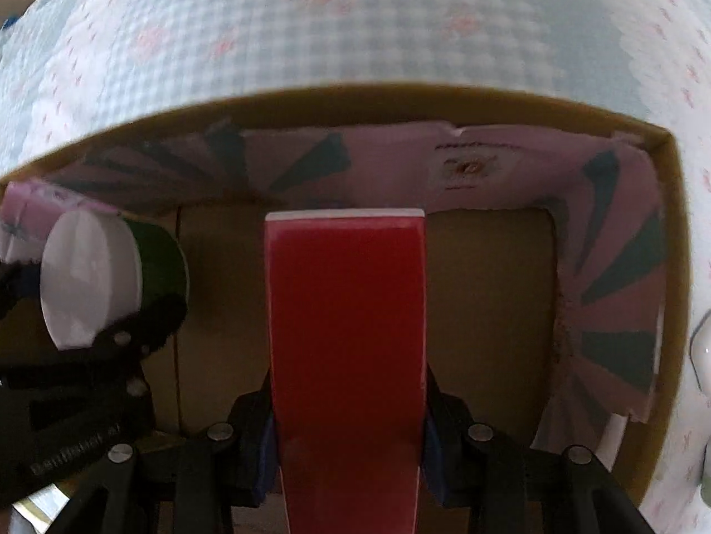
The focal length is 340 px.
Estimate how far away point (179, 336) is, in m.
0.193
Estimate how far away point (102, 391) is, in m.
0.084
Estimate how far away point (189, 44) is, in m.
0.194
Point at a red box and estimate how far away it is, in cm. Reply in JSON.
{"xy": [347, 374], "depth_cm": 8.8}
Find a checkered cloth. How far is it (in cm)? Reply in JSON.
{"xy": [347, 11], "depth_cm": 17.0}
